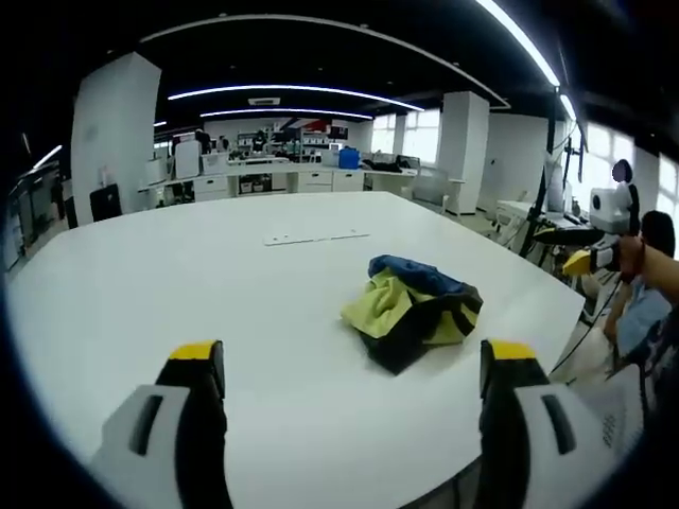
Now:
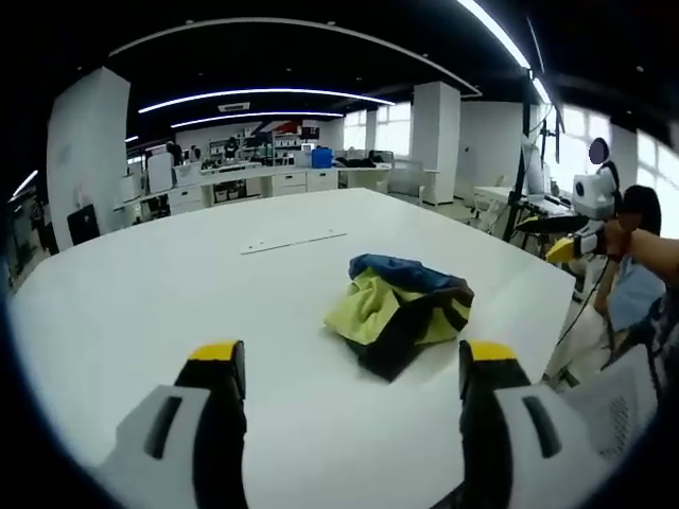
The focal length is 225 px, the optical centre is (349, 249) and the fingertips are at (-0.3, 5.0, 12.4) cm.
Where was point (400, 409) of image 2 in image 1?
[403, 402]
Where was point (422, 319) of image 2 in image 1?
[431, 321]
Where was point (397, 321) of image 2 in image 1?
[408, 320]
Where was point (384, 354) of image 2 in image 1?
[393, 349]
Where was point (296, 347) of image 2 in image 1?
[311, 336]
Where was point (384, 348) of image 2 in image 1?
[393, 343]
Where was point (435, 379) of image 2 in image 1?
[439, 377]
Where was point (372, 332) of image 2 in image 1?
[385, 327]
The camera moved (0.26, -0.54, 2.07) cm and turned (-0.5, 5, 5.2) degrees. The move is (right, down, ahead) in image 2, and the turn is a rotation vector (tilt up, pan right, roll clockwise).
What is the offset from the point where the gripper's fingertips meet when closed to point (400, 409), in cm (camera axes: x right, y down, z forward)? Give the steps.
In image 1: (403, 402)
Lens distortion: too large to triangulate
Depth by eye ≈ 18.9 cm
Right of the camera ≈ 5.4 cm
Down from the camera ≈ 17.0 cm
Offset = (right, down, depth) - fingertips = (5.4, 17.0, 18.9) - (-0.3, 5.0, 12.4) = (5.7, 12.0, 6.5) cm
Between the fingers? no
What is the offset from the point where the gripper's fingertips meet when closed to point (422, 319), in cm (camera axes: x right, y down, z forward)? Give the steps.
In image 1: (431, 321)
Lens distortion: too large to triangulate
Depth by eye ≈ 27.0 cm
Right of the camera ≈ 9.5 cm
Down from the camera ≈ 9.0 cm
Offset = (right, down, depth) - fingertips = (9.5, 9.0, 27.0) - (-0.3, 5.0, 12.4) = (9.8, 4.0, 14.6) cm
Between the fingers? no
